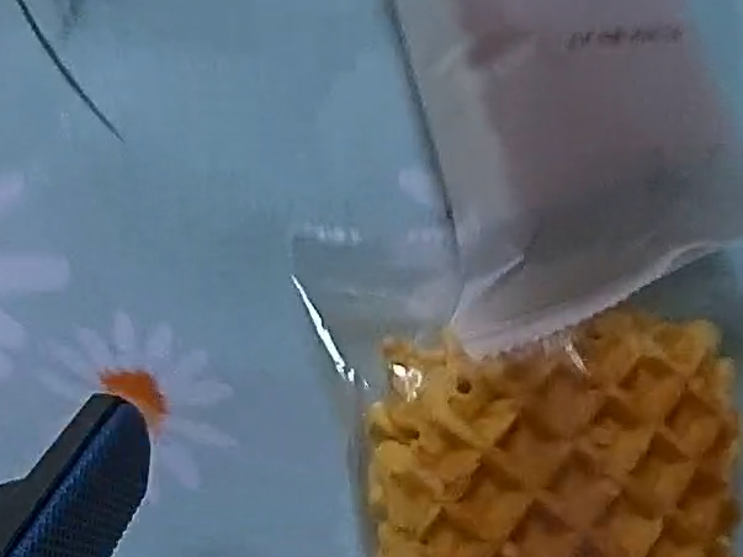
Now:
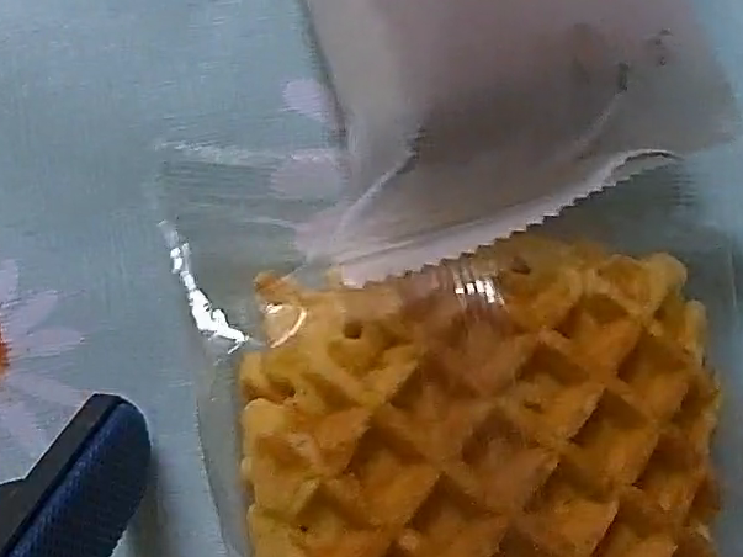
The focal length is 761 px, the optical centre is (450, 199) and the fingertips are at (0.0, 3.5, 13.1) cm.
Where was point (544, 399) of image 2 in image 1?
[610, 440]
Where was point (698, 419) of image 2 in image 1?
[724, 453]
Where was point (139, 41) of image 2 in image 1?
[269, 129]
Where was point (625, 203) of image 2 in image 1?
[675, 279]
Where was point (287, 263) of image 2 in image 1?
[406, 329]
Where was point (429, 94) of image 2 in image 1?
[534, 204]
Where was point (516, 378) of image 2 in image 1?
[590, 424]
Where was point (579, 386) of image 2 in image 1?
[636, 429]
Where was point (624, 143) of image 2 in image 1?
[680, 238]
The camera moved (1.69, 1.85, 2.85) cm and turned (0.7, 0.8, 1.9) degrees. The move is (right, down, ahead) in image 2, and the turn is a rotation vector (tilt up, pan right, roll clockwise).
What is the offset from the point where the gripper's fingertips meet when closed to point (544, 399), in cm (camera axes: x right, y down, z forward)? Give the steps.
Same point in image 1: (610, 440)
Lens distortion: too large to triangulate
Depth ≈ 11.1 cm
Right of the camera = (x − centre x) × depth / focal length = (544 − 450) × 11.1 / 761 = 1.4 cm
Down from the camera = (y − centre y) × depth / focal length = (399 − 199) × 11.1 / 761 = 2.9 cm
From the fingertips = (right, down, depth) − fingertips = (1.4, 2.9, 11.1) − (0.0, 3.5, 13.1) = (1.4, -0.6, -2.0) cm
Would closing now pinch that exact spot? yes
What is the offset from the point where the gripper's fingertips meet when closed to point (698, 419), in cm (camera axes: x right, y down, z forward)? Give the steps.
Same point in image 1: (724, 453)
Lens distortion: too large to triangulate
Depth ≈ 11.8 cm
Right of the camera ≈ 4.1 cm
Down from the camera ≈ 3.7 cm
From the fingertips = (right, down, depth) − fingertips = (4.1, 3.7, 11.8) − (0.0, 3.5, 13.1) = (4.1, 0.2, -1.3) cm
Would closing now pinch that exact spot? maybe
